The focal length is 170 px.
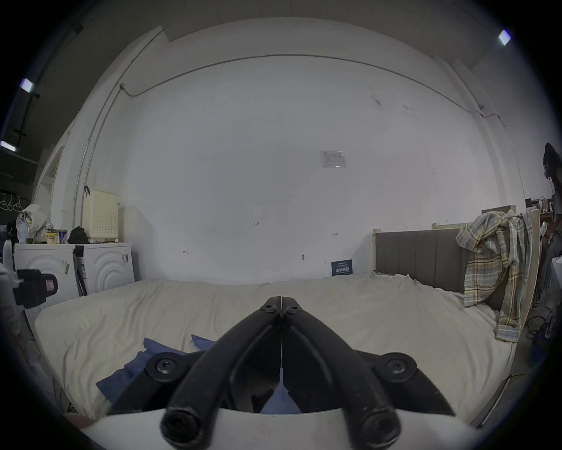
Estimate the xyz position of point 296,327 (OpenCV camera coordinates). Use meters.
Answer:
(0.008, 0.052, 0.075)

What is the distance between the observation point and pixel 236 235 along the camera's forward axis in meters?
1.251

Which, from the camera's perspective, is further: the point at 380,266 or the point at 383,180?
the point at 383,180

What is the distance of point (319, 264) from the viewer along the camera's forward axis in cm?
123.0

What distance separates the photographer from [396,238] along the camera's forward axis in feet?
2.830

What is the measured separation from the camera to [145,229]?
1.263 metres

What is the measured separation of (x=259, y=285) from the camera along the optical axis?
3.598 feet

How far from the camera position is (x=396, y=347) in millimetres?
299

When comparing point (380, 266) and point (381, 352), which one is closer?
point (381, 352)

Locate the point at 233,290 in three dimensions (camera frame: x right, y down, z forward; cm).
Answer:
(-30.1, 41.8, 98.5)

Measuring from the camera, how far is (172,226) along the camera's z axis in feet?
4.137

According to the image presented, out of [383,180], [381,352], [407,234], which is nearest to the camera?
[381,352]

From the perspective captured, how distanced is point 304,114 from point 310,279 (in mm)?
1445

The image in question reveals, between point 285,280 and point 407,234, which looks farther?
point 285,280

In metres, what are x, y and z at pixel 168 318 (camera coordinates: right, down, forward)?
(-0.477, 0.396, 0.529)

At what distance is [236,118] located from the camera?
1332 mm

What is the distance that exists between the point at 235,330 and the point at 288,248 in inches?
46.47

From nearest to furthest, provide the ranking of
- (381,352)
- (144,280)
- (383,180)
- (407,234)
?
(381,352)
(407,234)
(144,280)
(383,180)

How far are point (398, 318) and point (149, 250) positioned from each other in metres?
1.855

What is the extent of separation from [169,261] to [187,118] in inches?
56.85

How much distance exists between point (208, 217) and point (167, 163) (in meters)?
0.750

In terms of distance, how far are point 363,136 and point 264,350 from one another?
1.743 m

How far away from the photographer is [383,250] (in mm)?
1023
